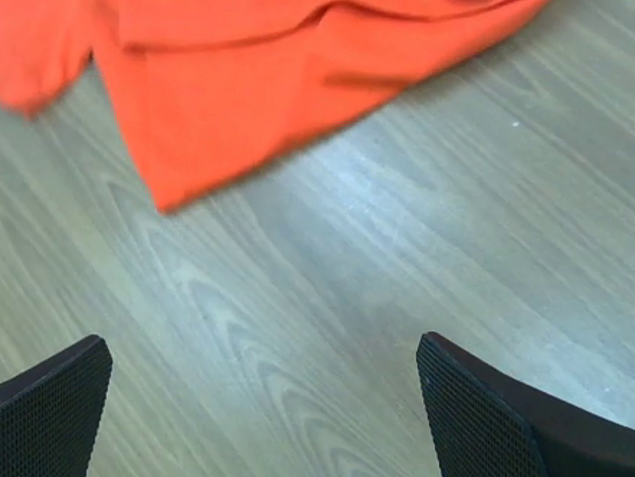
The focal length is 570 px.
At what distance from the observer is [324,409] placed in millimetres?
304

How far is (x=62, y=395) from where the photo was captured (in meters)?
0.12

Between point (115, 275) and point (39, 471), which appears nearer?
point (39, 471)

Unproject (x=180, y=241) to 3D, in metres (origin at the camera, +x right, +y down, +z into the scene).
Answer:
(-0.084, 0.002, 0.345)

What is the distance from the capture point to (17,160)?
1.272 ft

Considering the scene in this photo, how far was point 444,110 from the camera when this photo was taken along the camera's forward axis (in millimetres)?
322

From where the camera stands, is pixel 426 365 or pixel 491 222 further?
pixel 491 222

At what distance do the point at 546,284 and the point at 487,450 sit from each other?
0.21 metres

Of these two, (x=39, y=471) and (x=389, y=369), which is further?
(x=389, y=369)

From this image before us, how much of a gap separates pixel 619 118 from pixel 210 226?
22.7 centimetres

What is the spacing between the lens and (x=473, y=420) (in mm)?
108

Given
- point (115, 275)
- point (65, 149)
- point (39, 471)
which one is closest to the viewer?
point (39, 471)

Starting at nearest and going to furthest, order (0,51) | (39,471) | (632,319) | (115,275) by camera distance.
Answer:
1. (39,471)
2. (632,319)
3. (115,275)
4. (0,51)

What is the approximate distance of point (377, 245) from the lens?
0.32 meters

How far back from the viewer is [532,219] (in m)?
0.30

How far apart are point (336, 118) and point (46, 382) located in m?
0.26

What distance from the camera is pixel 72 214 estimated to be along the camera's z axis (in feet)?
1.21

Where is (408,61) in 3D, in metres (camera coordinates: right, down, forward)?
(0.050, -0.099, 0.330)

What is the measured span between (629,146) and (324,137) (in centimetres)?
15.7

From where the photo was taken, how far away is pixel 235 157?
345 mm

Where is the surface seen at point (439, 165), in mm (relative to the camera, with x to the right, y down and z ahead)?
(66, -39, 316)

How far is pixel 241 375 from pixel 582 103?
0.23 meters

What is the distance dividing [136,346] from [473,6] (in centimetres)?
27.3
